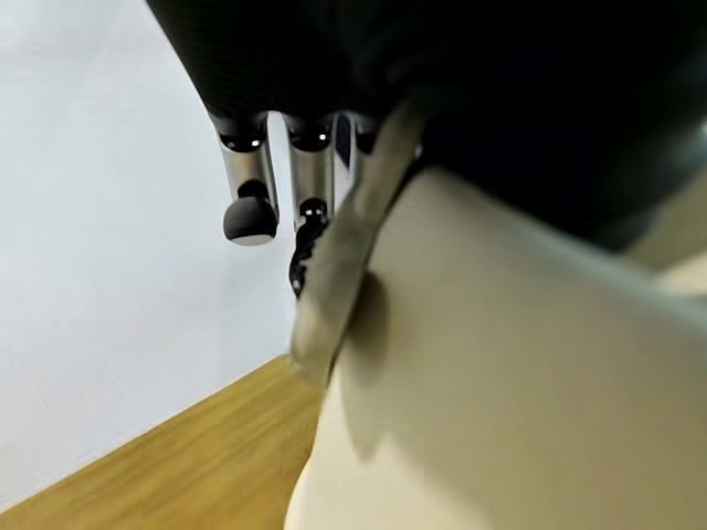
Query: Check: pixel (x=340, y=256) nearer than 0.04 meters to camera?
Result: no
Query: Check: pixel (x=287, y=373) nearer than 0.3 meters to camera?
Result: yes
Query: Check: pixel (x=373, y=364) nearer than 0.03 meters to camera?
Result: no
Query: Check: pixel (x=264, y=380) nearer than 0.2 meters to camera?
Result: yes
Query: Check: pixel (x=492, y=275) nearer than 0.03 meters to camera?
Result: no
Query: Check: pixel (x=506, y=466) nearer than 0.09 meters to camera?
Result: yes
Query: Please report the distance between the lens and pixel (x=624, y=264). (in metres)
Result: 0.08
Query: What's the spatial distance between pixel (x=340, y=256) and pixel (x=264, y=380) (metres)?
Result: 0.08
